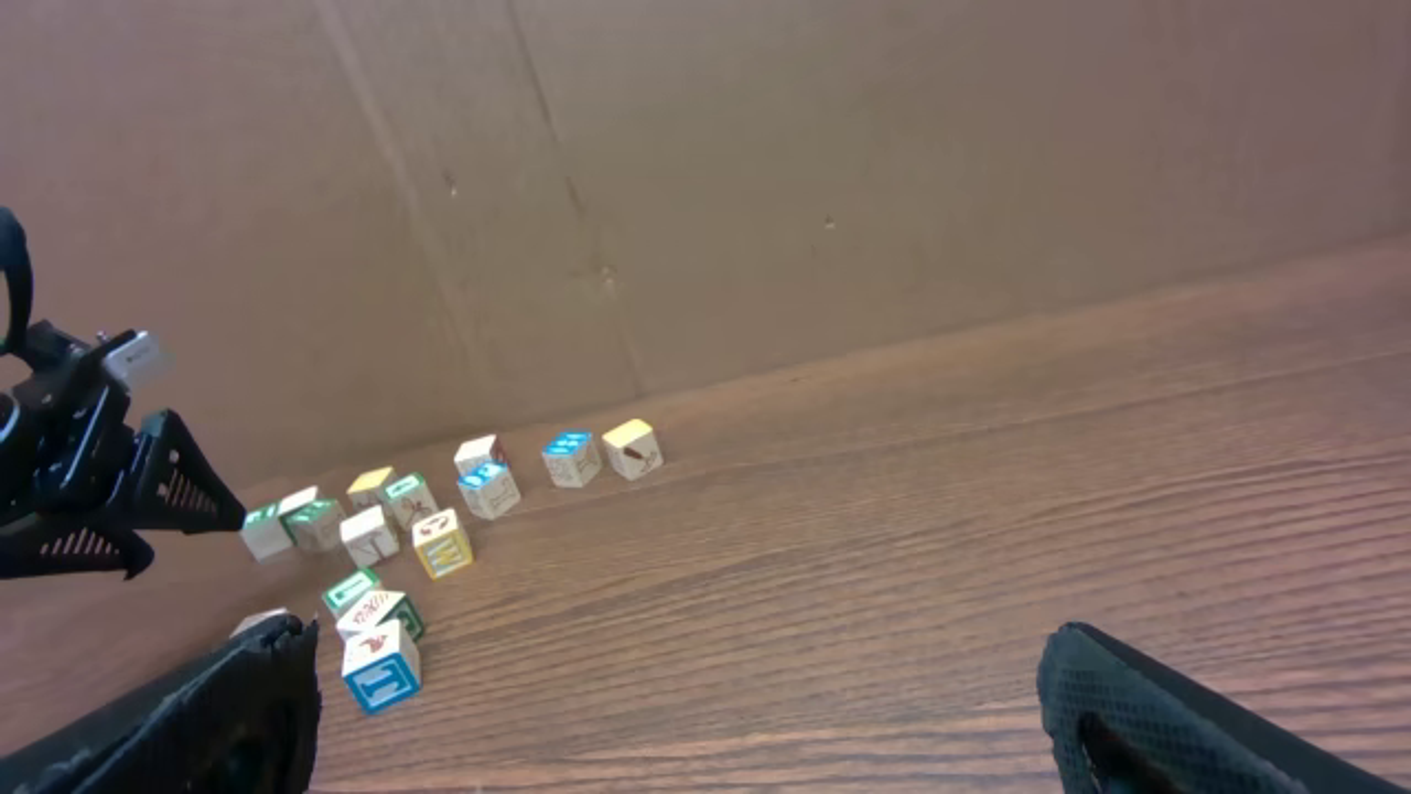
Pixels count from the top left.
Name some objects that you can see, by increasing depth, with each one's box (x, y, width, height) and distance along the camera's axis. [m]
blue and white cube: [342, 620, 79, 95]; 0.373 m
green and white cube: [335, 591, 91, 51]; 0.414 m
green and white cube: [322, 567, 59, 53]; 0.434 m
yellow and white cube: [412, 509, 62, 71]; 0.474 m
yellow and white cube: [602, 419, 62, 62]; 0.518 m
blue and white cube: [459, 461, 61, 60]; 0.524 m
blue and white cube: [542, 430, 60, 57]; 0.528 m
green and white cube: [384, 474, 55, 58]; 0.541 m
green and white cube: [284, 498, 62, 53]; 0.552 m
yellow and white cube: [346, 465, 51, 47]; 0.572 m

